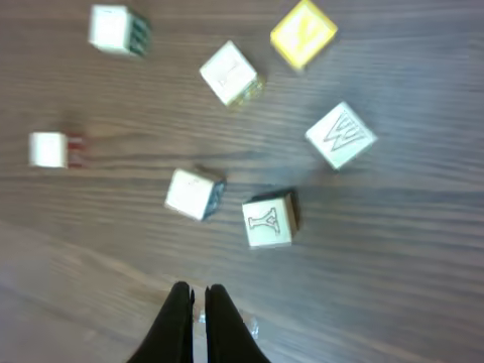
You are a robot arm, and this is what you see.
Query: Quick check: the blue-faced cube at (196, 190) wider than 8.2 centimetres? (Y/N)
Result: N
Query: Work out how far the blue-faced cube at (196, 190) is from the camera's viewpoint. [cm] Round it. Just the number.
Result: 23
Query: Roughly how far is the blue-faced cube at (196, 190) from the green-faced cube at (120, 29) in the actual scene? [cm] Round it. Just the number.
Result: 13
